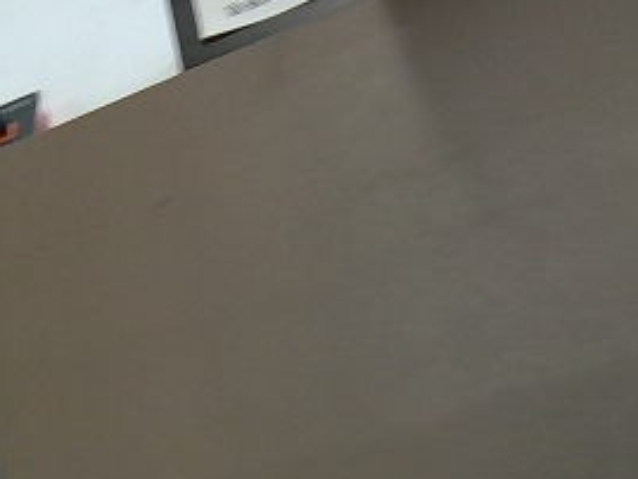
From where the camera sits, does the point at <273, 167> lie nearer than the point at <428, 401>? no
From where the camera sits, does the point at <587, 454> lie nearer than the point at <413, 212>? yes
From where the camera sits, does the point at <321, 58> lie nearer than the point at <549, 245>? no
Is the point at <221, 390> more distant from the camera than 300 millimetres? yes
